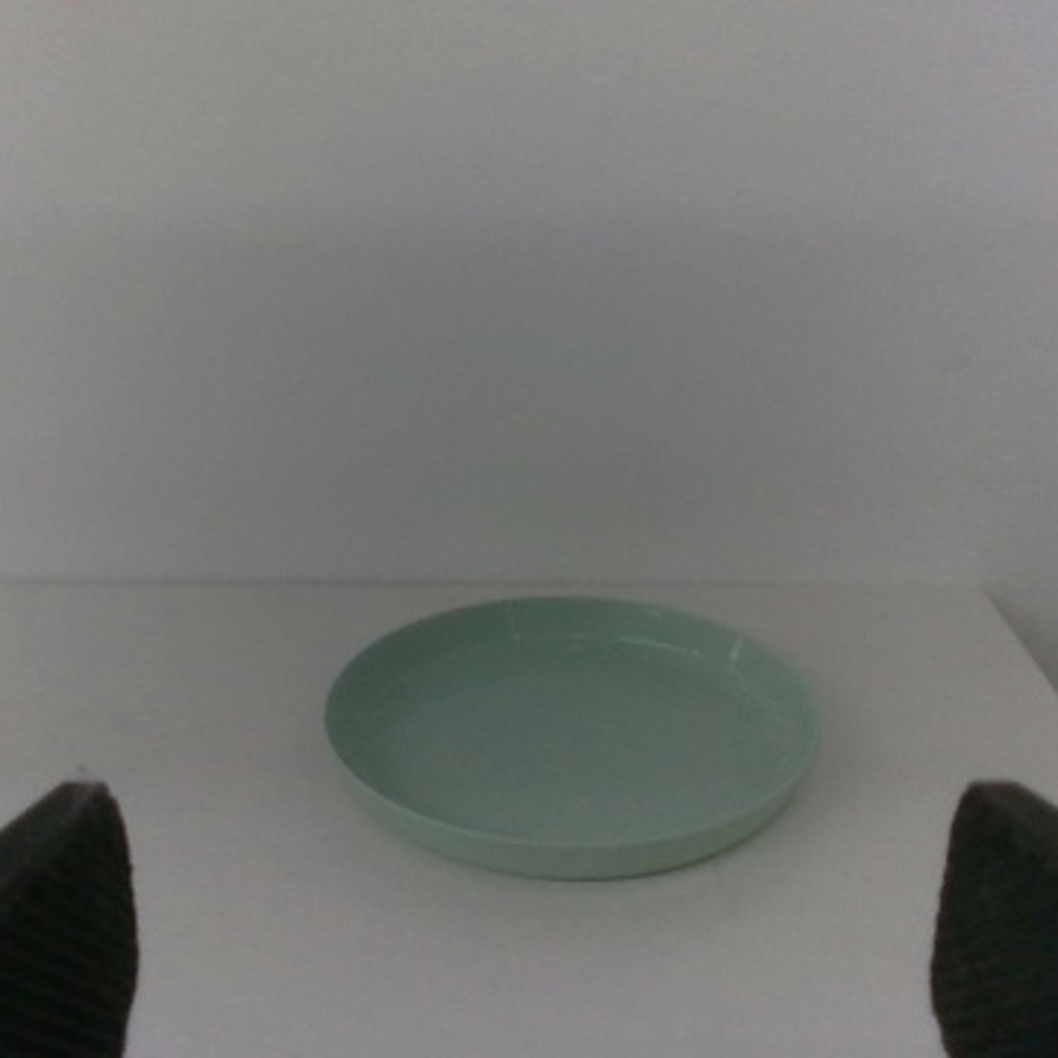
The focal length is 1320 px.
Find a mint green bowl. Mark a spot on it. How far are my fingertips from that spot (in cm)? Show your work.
Where the fingertips would meet: at (529, 894), depth: about 11.9 cm
Mint green bowl: at (574, 736), depth: about 51.9 cm
Ahead = object depth - fingertip depth = 51.9 - 11.9 = 40.0 cm
Right of the fingertips: about 4.2 cm
Down from the fingertips: about 4.6 cm
Total distance = sqrt(ahead^2 + right^2 + down^2) = sqrt(40.0^2 + 4.2^2 + 4.6^2) = 40.5 cm
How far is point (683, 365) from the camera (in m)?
0.617
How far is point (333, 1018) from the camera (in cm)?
37.5
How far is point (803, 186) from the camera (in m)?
0.585
